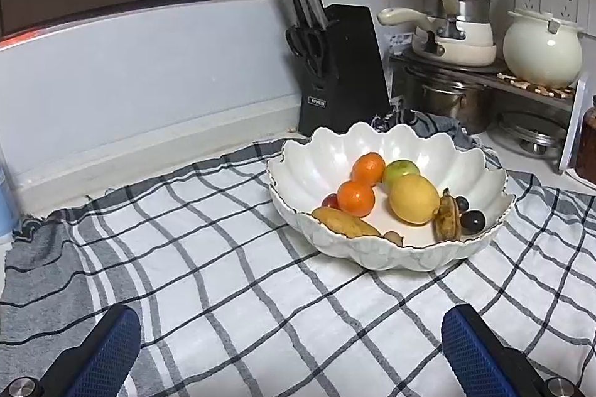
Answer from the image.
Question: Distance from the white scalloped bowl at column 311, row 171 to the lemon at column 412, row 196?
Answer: 14.7 centimeters

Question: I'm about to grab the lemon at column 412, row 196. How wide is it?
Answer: 5.7 centimeters

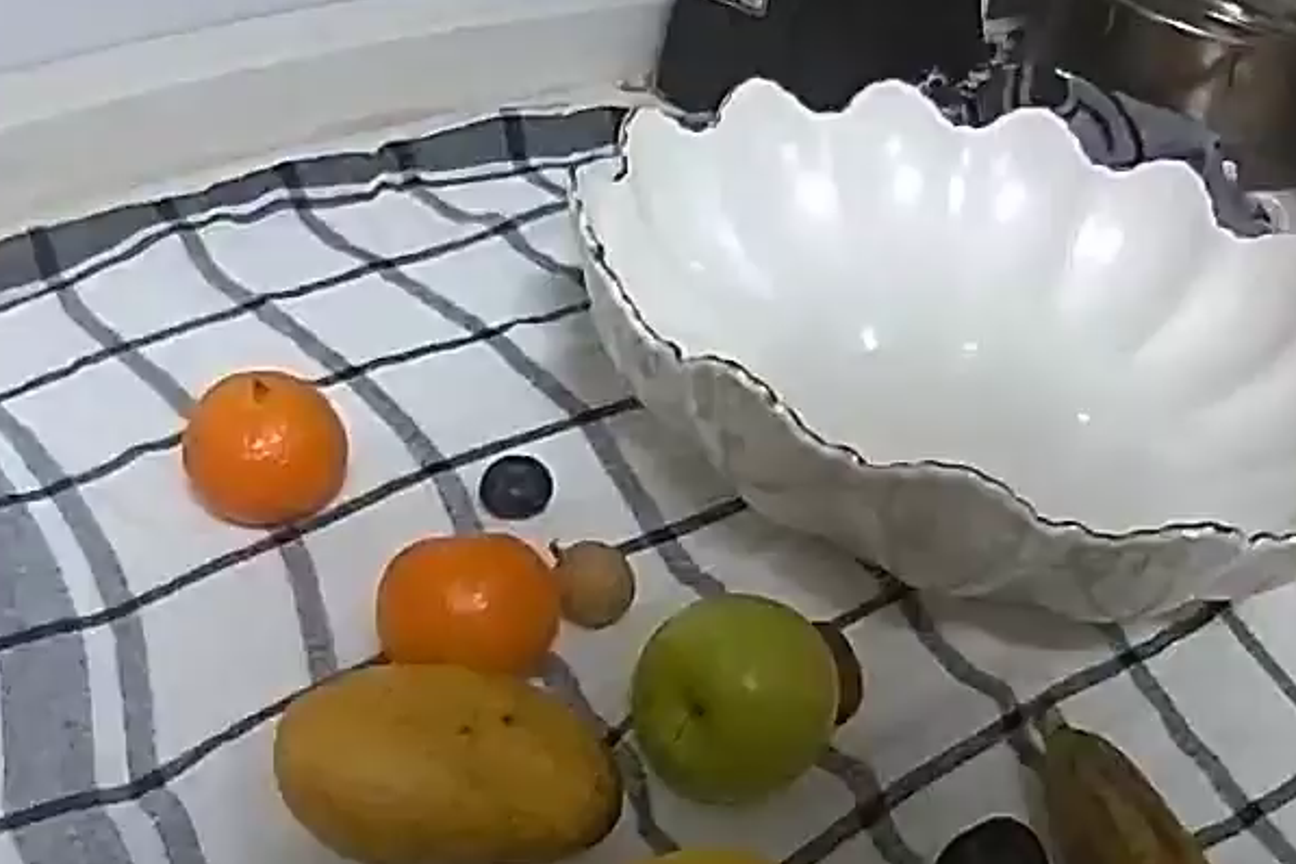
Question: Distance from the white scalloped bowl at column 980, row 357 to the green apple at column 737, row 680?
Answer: 24.1 centimeters

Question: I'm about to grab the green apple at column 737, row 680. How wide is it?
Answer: 4.8 centimeters

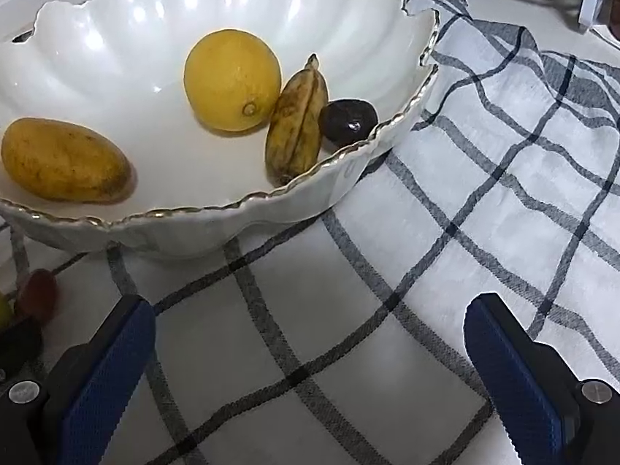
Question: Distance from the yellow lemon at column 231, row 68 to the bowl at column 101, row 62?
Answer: 14.8 centimeters

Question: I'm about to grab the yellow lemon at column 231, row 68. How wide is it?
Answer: 5.4 centimeters

